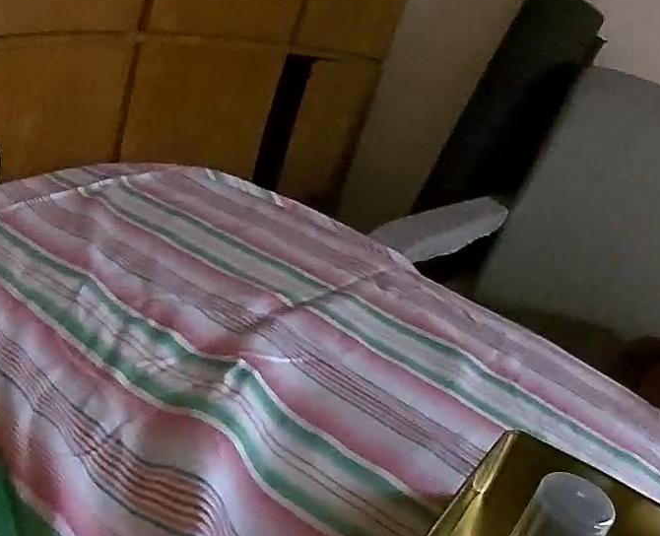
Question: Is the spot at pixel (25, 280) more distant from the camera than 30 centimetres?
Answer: Yes

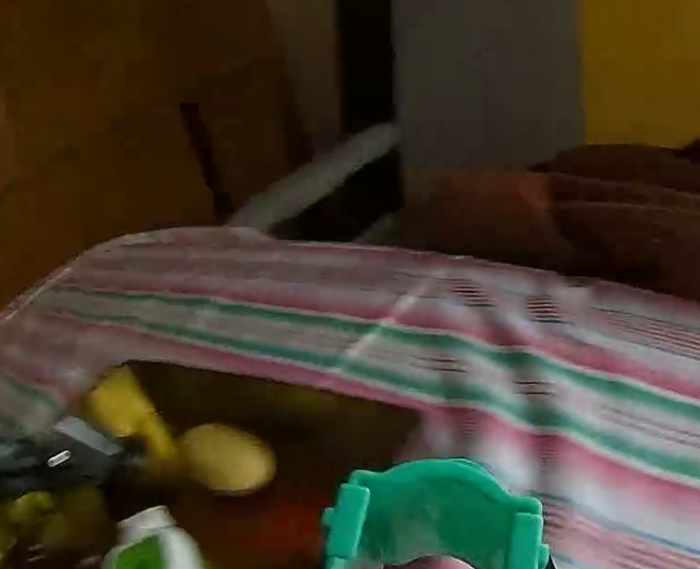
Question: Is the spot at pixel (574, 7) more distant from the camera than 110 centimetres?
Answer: No

